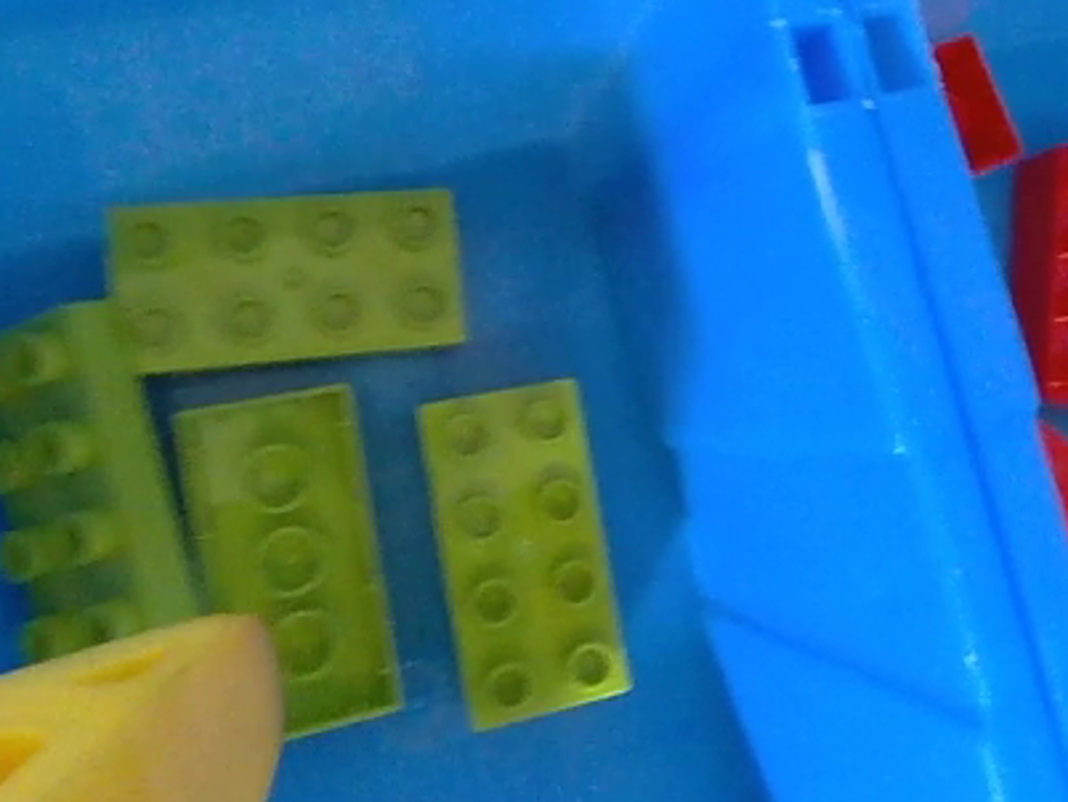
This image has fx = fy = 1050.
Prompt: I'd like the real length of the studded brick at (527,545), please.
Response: I make the studded brick at (527,545) about 6.3 centimetres.

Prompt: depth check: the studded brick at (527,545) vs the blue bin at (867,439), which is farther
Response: The more distant is the studded brick.

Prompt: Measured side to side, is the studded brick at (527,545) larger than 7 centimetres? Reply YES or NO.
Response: NO

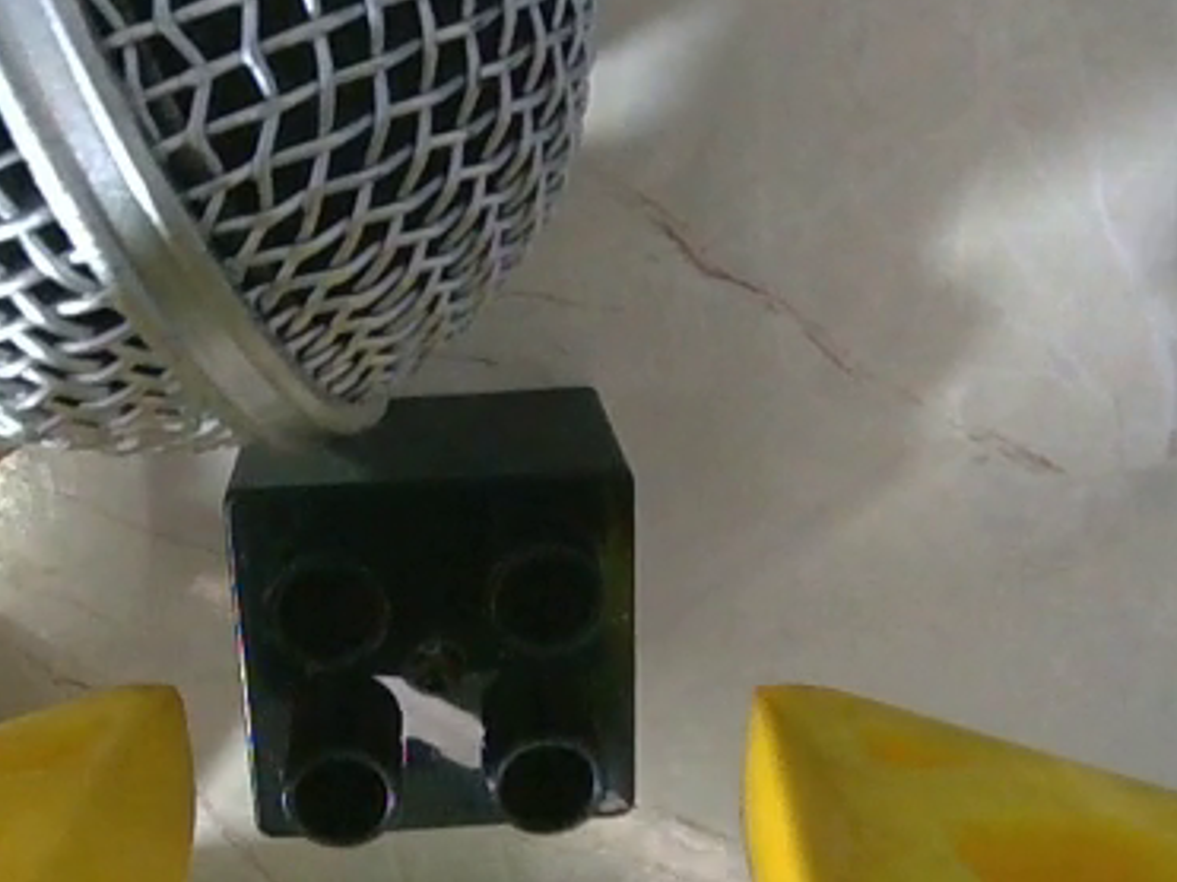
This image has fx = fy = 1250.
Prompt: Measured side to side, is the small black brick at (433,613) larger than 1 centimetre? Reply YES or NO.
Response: YES

